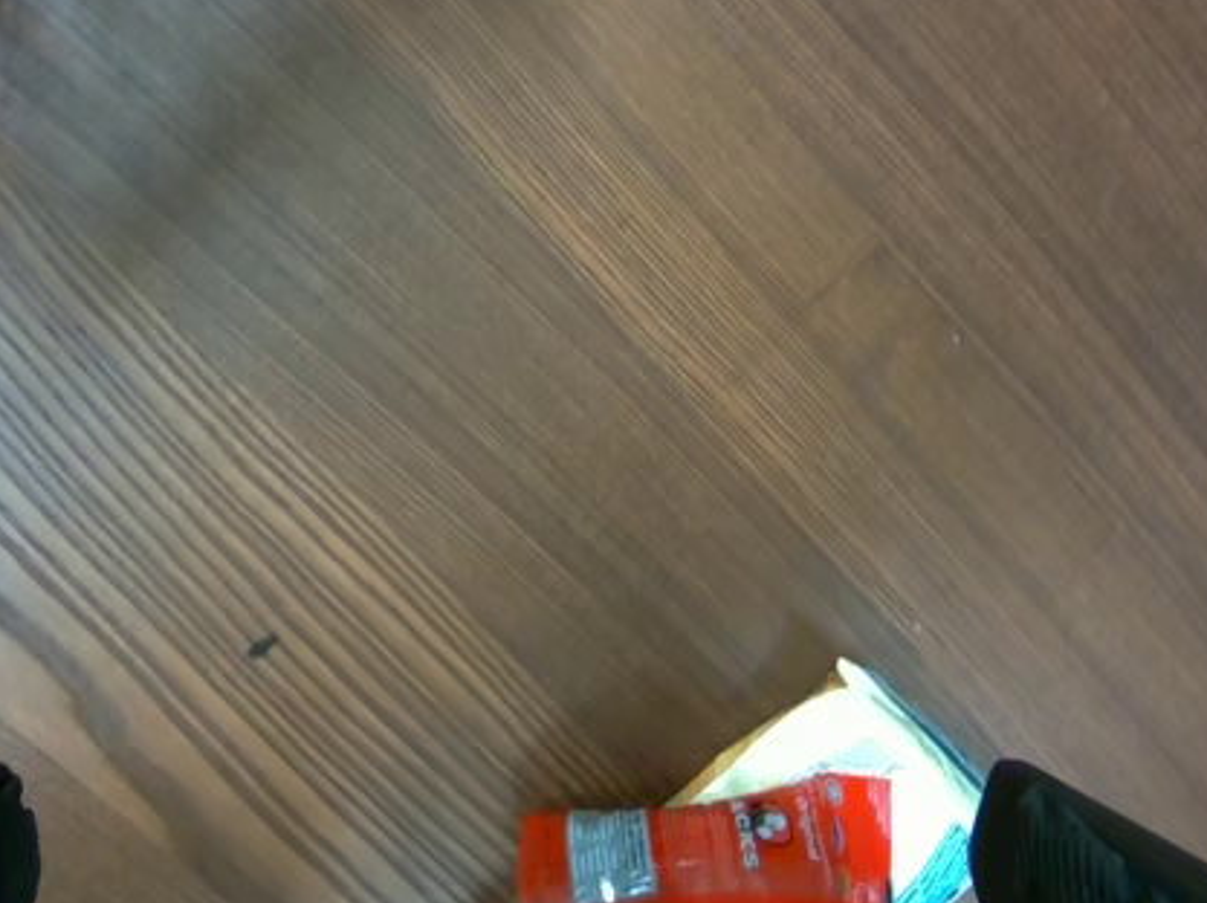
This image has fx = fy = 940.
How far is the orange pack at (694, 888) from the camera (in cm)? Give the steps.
Real size ≈ 13.8 cm
Endpoints: (519, 888), (887, 888)
Size in the image = 887 - 519 = 368 px
Depth = focal length × real size / size in the image = 940 × 13.8 / 368 = 35.2 cm
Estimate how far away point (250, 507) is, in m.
0.35
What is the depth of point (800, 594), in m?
0.39
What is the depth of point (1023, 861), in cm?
8.6
